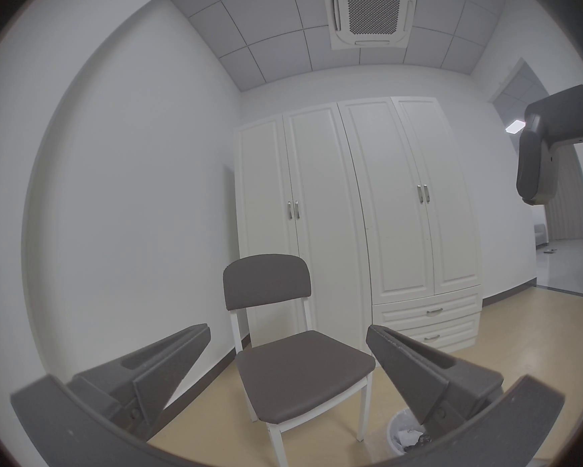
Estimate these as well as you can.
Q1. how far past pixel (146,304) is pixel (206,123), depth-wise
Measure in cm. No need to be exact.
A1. Approximately 59 cm.

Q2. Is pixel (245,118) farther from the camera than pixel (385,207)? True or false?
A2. True.

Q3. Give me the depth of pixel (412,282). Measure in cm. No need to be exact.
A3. Approximately 86 cm.

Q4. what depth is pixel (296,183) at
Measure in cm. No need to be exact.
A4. Approximately 106 cm.

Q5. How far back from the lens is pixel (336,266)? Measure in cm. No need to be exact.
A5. Approximately 97 cm.

